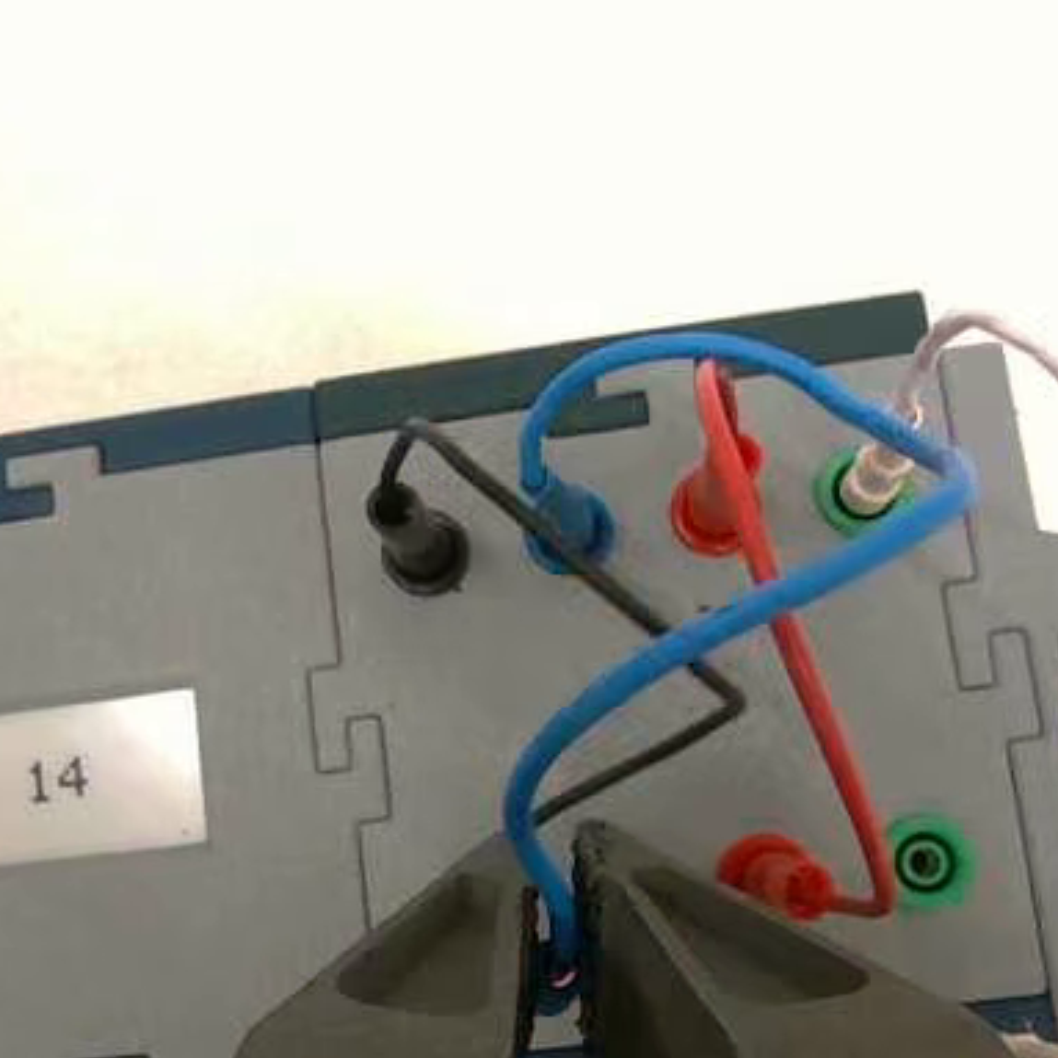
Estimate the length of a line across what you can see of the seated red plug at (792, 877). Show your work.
Real span ≈ 1.7 cm
Edges: (729, 846), (836, 899)
Apparent span = sqrt((836 - 729)^2 + (899 - 846)^2) = 119 px
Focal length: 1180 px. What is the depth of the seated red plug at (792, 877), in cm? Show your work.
Depth = focal length * real span / apparent span = 1180 * 1.7 / 119 = 16.9 cm
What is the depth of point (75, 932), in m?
0.188
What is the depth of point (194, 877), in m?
0.187
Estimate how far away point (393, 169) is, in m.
0.277
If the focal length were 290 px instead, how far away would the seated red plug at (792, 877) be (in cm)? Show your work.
Depth = focal length * real span / apparent span = 290 * 1.7 / 119 = 4.1 cm
